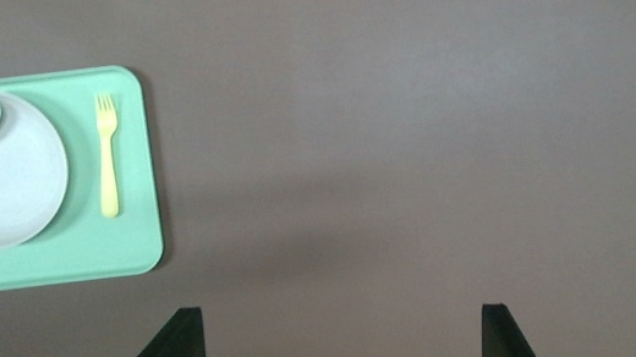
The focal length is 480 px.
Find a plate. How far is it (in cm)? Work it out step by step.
Position in the image: (17, 171)
Edge pixels: (24, 100), (24, 242)
Apparent span = 242 - 100 = 142 px
Actual span ≈ 18.0 cm
Distance from the camera = focal length × actual span / apparent span = 480 × 18.0 / 142 = 60.8 cm
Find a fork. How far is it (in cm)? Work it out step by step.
Position in the image: (108, 153)
Edge pixels: (105, 93), (109, 216)
Apparent span = √((109 - 105)² + (216 - 93)²) = 123 px
Actual span ≈ 15.8 cm
Distance from the camera = focal length × actual span / apparent span = 480 × 15.8 / 123 = 61.7 cm
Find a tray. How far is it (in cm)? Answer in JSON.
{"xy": [133, 250], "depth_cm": 60.6}
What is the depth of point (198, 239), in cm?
60.9
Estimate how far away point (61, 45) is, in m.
0.597
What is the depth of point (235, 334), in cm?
61.5
